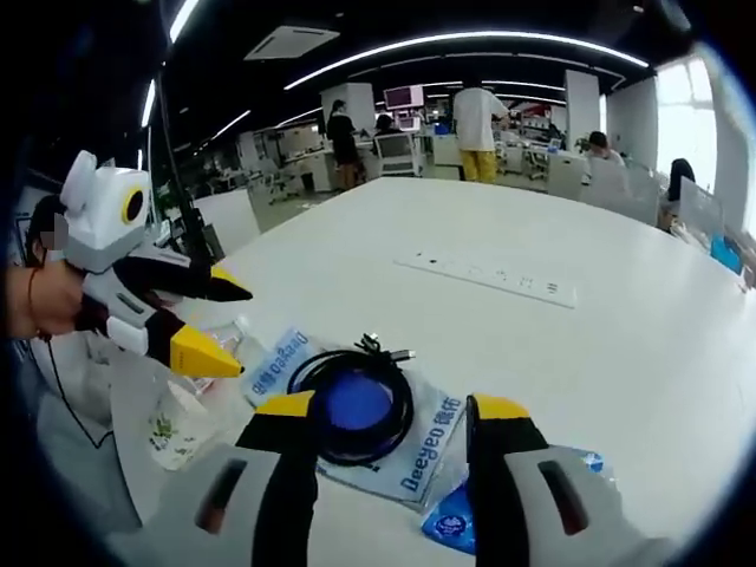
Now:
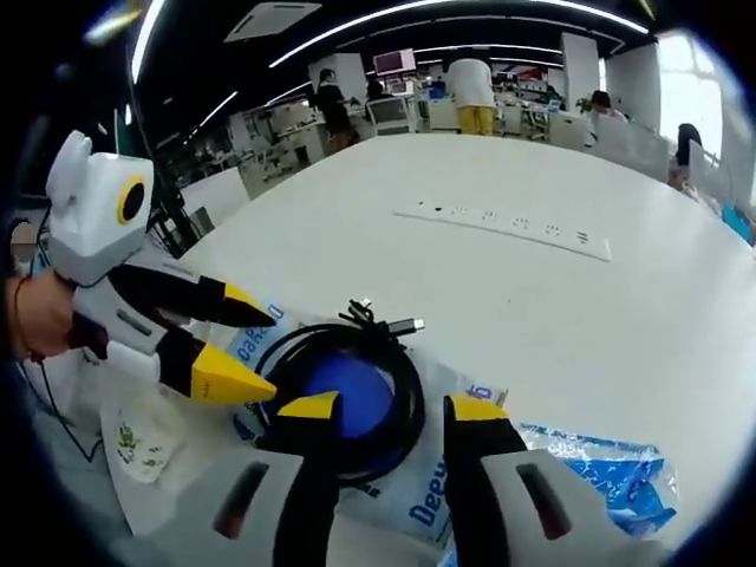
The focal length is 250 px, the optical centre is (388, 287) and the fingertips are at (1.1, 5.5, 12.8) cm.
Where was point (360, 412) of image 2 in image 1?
[365, 412]
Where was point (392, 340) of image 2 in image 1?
[393, 364]
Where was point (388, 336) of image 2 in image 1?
[389, 361]
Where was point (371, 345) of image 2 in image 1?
[376, 367]
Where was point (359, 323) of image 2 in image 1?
[368, 350]
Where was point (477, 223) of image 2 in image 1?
[464, 276]
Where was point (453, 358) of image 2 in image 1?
[435, 379]
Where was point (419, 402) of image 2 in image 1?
[410, 408]
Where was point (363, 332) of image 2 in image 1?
[371, 357]
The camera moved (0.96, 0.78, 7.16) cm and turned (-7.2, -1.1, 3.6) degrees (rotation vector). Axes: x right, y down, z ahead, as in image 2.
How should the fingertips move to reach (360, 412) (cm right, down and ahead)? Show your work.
Same point in image 1: (365, 412)
Lens distortion: too large to triangulate
Depth ≈ 14.1 cm
Right of the camera ≈ -1.7 cm
Down from the camera ≈ 7.8 cm
From the fingertips = (right, down, depth) - fingertips = (-1.7, 7.8, 14.1) - (1.1, 5.5, 12.8) = (-2.8, 2.3, 1.3) cm
Between the fingers? no
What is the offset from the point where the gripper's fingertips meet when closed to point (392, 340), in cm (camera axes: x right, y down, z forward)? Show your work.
Same point in image 1: (393, 364)
Lens distortion: too large to triangulate
Depth ≈ 16.7 cm
Right of the camera = (x - centre x) * depth / focal length = (392 - 388) * 16.7 / 250 = 0.3 cm
Down from the camera = (y - centre y) * depth / focal length = (340 - 287) * 16.7 / 250 = 3.5 cm
From the fingertips = (right, down, depth) - fingertips = (0.3, 3.5, 16.7) - (1.1, 5.5, 12.8) = (-0.8, -2.0, 3.9) cm
Between the fingers? no
